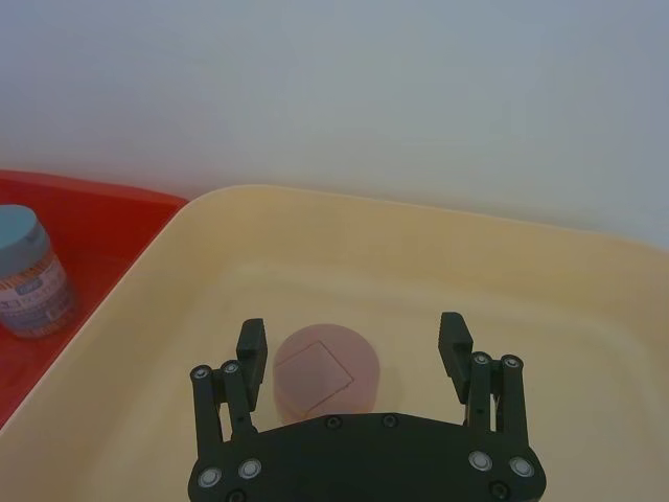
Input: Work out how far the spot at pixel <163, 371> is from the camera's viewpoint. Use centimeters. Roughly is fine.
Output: 26
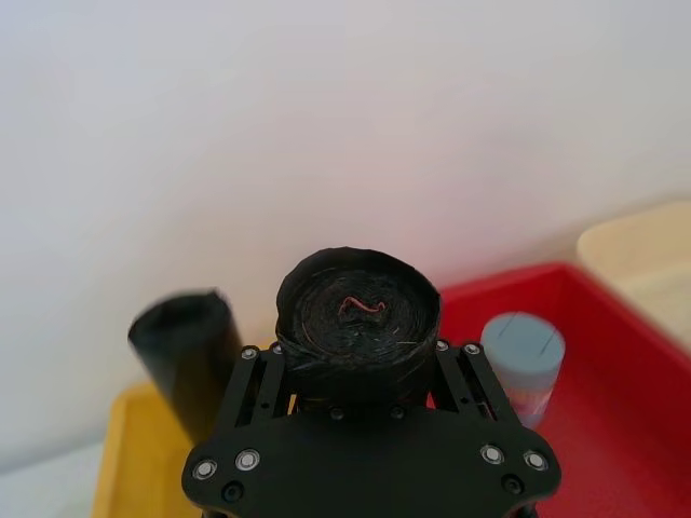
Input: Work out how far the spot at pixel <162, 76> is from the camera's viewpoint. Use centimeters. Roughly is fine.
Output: 24
